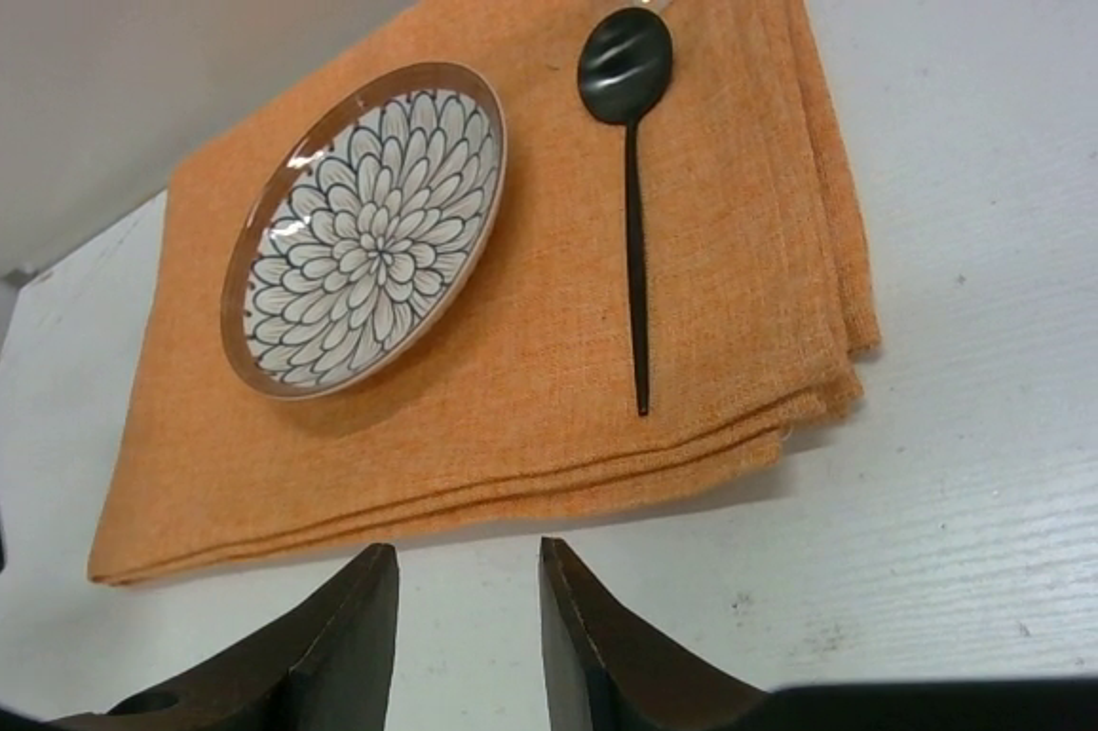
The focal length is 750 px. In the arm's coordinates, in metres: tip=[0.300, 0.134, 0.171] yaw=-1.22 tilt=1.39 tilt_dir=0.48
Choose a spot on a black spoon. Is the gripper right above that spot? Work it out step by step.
Black spoon: at (627, 52)
Spot straight below the gripper: (722, 678)
Gap right in the picture ≈ 0.012 m, after correcting for the viewing angle (in raw pixels, the point is left of the landing spot)
Gap up in the picture ≈ 0.276 m
Picture right, in the arm's axes = (cos(yaw), sin(yaw)) = (cos(-1.22), sin(-1.22)) = (0.344, -0.939)
Picture up, in the arm's axes = (-sin(yaw), cos(yaw)) = (0.939, 0.344)
Move = gap right × picture right + gap up × picture up = 0.012 × (0.344, -0.939) + 0.276 × (0.939, 0.344) = (0.263, 0.084) m
Target = tip + move = (0.300, 0.134) + (0.263, 0.084) = (0.563, 0.218) m
Length of the move = √(0.263² + 0.084²) = 0.276 m
Lined up (within 0.02 m)? 0.276 ≥ 0.02, so no
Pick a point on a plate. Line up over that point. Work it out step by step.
Plate: at (365, 232)
Spot straight below the gripper: (722, 678)
Gap right in the picture ≈ -0.161 m
Gap up in the picture ≈ 0.270 m
Picture right, in the arm's axes = (cos(yaw), sin(yaw)) = (cos(-1.22), sin(-1.22)) = (0.344, -0.939)
Picture up, in the arm's axes = (-sin(yaw), cos(yaw)) = (0.939, 0.344)
Move = gap right × picture right + gap up × picture up = -0.161 × (0.344, -0.939) + 0.270 × (0.939, 0.344) = (0.198, 0.244) m
Target = tip + move = (0.300, 0.134) + (0.198, 0.244) = (0.498, 0.378) m
Length of the move = √(0.198² + 0.244²) = 0.314 m
Lined up before the move (within 0.02 m)? 0.314 ≥ 0.02, so no
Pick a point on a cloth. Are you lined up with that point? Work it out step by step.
Cloth: at (504, 418)
Spot straight below the gripper: (722, 678)
Gap right in the picture ≈ -0.072 m
Gap up in the picture ≈ 0.117 m
Picture right, in the arm's axes = (cos(yaw), sin(yaw)) = (cos(-1.22), sin(-1.22)) = (0.344, -0.939)
Picture up, in the arm's axes = (-sin(yaw), cos(yaw)) = (0.939, 0.344)
Move = gap right × picture right + gap up × picture up = -0.072 × (0.344, -0.939) + 0.117 × (0.939, 0.344) = (0.085, 0.108) m
Target = tip + move = (0.300, 0.134) + (0.085, 0.108) = (0.385, 0.242) m
Length of the move = √(0.085² + 0.108²) = 0.137 m
Lined up (within 0.02 m)? 0.137 ≥ 0.02, so no
